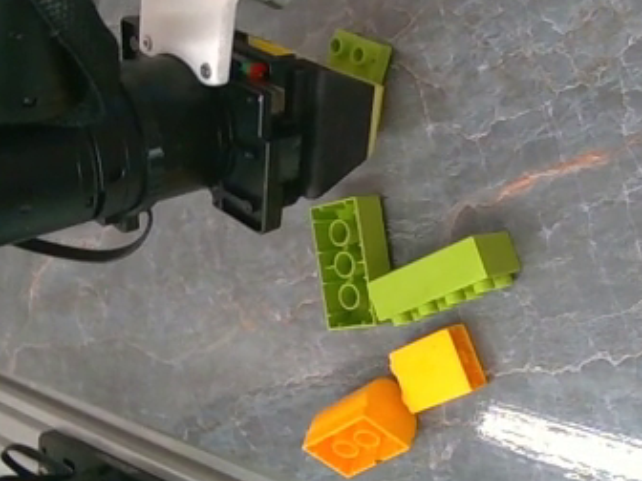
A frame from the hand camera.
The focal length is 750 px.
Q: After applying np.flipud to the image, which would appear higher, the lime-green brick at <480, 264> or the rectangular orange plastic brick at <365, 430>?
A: The rectangular orange plastic brick.
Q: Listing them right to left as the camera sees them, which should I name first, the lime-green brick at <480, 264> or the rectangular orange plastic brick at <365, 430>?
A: The lime-green brick.
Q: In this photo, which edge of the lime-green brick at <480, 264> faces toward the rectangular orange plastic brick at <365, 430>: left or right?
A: Left.
